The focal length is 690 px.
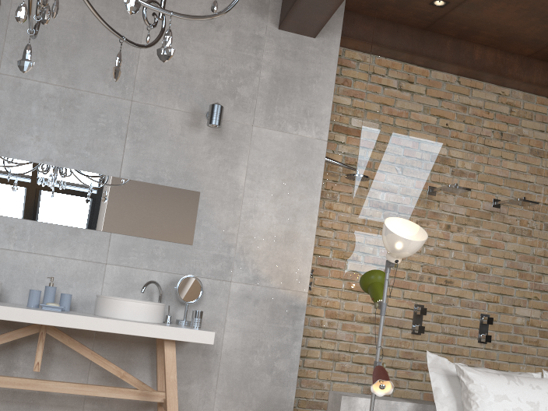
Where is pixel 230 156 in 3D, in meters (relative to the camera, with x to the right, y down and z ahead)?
(-0.31, -0.35, 4.92)

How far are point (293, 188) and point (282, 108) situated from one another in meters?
0.59

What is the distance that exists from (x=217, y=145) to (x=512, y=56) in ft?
7.11

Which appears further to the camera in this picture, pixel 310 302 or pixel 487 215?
pixel 310 302

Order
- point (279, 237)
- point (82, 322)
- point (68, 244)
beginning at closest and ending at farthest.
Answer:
point (82, 322)
point (68, 244)
point (279, 237)

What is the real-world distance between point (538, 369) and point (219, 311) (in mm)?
2231

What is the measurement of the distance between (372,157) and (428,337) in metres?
1.24

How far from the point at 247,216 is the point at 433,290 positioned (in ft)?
4.52

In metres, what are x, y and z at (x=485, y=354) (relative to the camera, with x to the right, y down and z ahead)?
(1.42, 1.00, 4.62)

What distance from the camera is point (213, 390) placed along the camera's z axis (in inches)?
185

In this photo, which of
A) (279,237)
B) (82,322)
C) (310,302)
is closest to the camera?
(82,322)

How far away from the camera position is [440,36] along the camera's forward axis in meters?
4.77

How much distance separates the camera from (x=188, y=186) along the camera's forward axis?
15.8 ft

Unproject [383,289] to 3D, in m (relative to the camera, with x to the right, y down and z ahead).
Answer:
(0.66, 0.51, 4.18)

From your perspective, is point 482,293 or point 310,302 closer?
point 482,293

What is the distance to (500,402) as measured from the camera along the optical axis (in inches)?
155

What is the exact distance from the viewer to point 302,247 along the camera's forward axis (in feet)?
16.4

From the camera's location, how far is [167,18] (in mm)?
4899

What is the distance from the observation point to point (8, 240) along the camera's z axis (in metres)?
4.44

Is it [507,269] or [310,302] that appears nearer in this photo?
[507,269]

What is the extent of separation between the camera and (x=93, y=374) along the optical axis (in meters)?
4.49

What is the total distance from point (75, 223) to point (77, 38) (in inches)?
49.4

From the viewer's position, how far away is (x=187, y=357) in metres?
4.68
